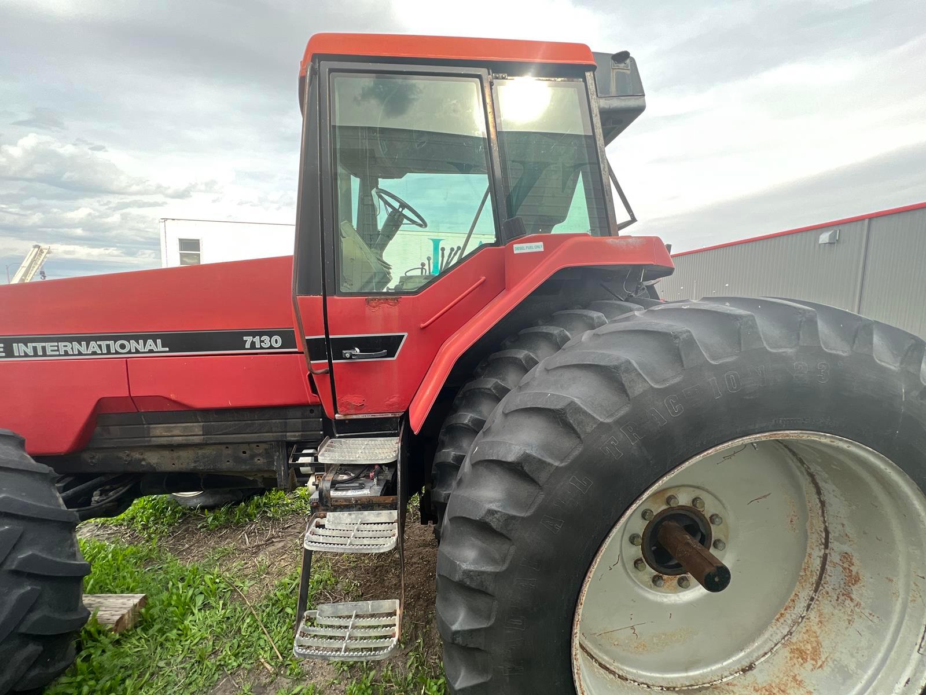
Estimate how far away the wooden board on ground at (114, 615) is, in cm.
198.2
